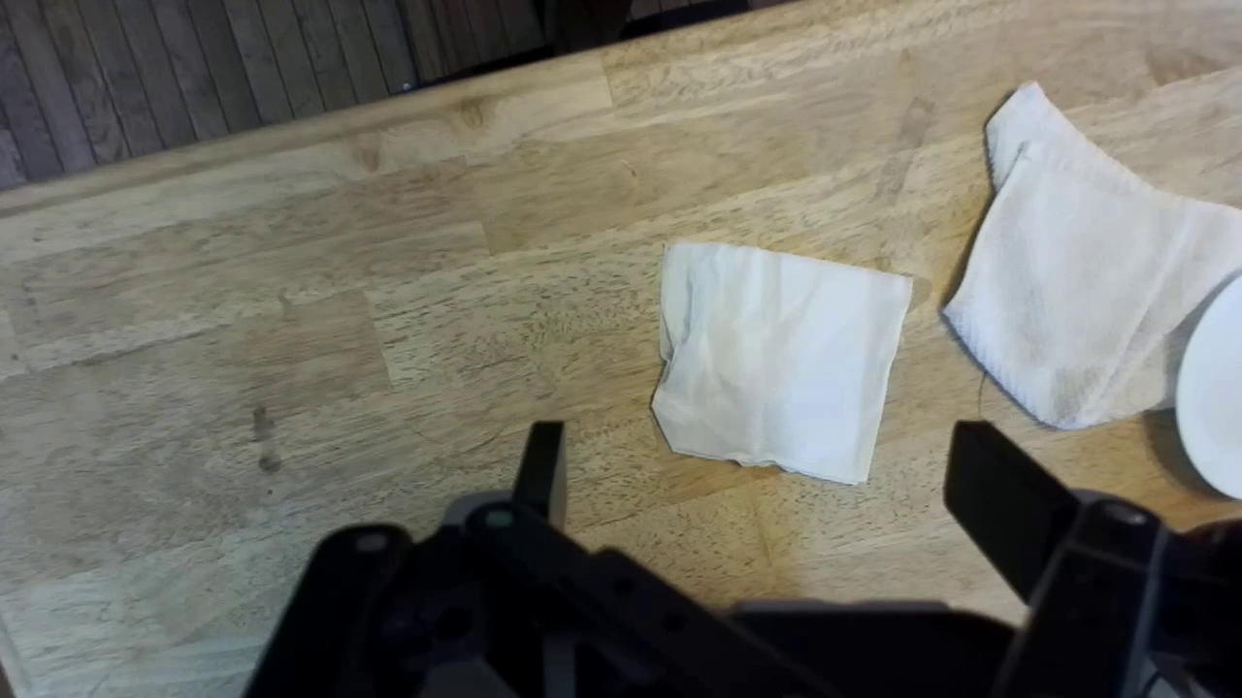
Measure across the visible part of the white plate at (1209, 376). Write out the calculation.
True size: about 12.6 cm
Opposite edges: (1209, 306), (1209, 483)
Apparent size = 483 - 306 = 177 px
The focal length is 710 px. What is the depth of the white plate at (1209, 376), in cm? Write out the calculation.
Depth = focal length * true size / apparent size = 710 * 12.6 / 177 = 50.5 cm
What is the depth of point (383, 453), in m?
0.47
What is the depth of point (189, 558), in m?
0.46
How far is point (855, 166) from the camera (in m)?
0.47
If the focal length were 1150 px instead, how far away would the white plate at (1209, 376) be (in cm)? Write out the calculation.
Depth = focal length * true size / apparent size = 1150 * 12.6 / 177 = 81.9 cm
